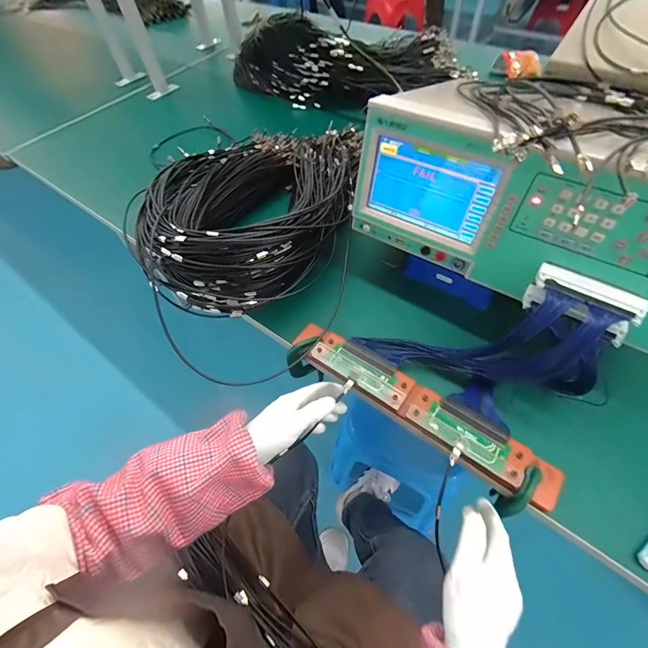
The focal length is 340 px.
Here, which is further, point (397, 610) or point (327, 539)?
point (327, 539)

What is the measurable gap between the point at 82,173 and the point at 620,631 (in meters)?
2.37

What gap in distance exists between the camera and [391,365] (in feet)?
1.51

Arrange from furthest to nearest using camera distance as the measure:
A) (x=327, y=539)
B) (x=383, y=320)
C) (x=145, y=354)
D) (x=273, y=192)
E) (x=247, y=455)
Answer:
1. (x=145, y=354)
2. (x=327, y=539)
3. (x=273, y=192)
4. (x=383, y=320)
5. (x=247, y=455)

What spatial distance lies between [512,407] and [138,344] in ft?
7.30

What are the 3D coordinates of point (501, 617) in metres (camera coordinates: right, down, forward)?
(0.164, 0.271, 0.312)

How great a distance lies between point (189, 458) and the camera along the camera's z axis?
1.201 feet

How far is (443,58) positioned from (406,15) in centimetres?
176.7

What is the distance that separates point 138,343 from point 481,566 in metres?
2.25

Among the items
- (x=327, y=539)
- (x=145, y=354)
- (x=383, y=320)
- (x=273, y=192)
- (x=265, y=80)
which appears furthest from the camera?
(x=145, y=354)

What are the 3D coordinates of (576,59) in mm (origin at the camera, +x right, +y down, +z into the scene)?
(443, -465, 595)

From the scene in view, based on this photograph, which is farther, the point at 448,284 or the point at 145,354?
the point at 145,354

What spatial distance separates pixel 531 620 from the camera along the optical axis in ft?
4.55

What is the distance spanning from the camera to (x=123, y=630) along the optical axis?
9.07 inches

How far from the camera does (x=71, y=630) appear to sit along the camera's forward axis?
21.5 cm

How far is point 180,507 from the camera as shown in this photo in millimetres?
343

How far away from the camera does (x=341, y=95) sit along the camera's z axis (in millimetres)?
897

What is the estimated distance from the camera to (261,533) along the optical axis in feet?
1.75

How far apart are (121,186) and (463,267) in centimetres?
125.1

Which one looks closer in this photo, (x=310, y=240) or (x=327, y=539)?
(x=310, y=240)

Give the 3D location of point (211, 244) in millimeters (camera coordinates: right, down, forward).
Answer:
(-146, -103, 438)

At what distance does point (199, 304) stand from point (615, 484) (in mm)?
614

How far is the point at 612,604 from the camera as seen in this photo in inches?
47.44
